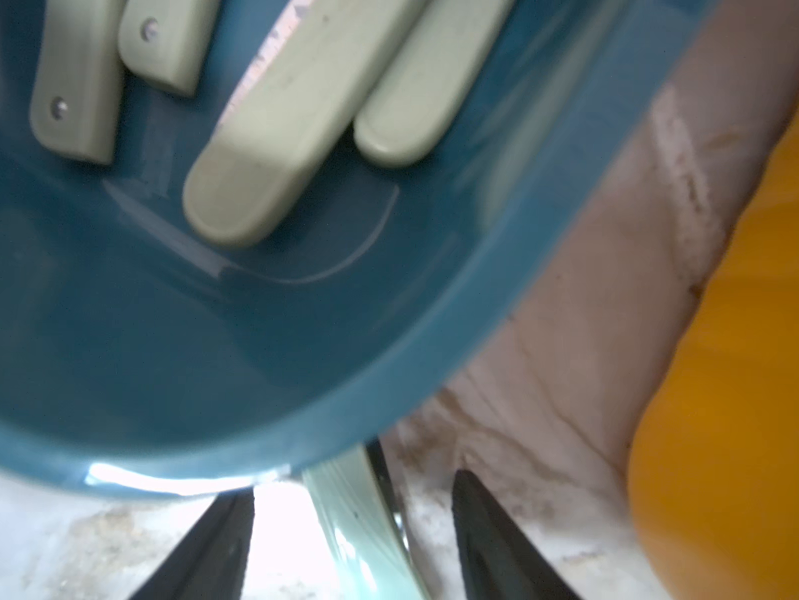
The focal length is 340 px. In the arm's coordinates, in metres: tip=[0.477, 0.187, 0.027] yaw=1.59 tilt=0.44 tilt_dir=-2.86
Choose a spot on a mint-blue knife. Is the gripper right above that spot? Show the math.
Mint-blue knife: pixel (349, 524)
Spot straight below the gripper: (357, 487)
Offset right in the image ~ -0.002 m
Offset up in the image ~ -0.011 m
Image right, in the arm's axes = (cos(yaw), sin(yaw)) = (cos(1.59), sin(1.59)) = (-0.019, 1.000)
Image up, in the arm's axes = (-sin(yaw), cos(yaw)) = (-1.000, -0.019)
Move = offset right * image right + offset up * image up = -0.002 * (-0.019, 1.000) + (-0.011) * (-1.000, -0.019) = (0.011, -0.002) m
New position = tip + move = (0.477, 0.187) + (0.011, -0.002) = (0.488, 0.185) m
Distance to move = sqrt(0.011**2 + (-0.002)**2) = 0.011 m
Lined up (within 0.02 m)? 0.011 < 0.02, so yes
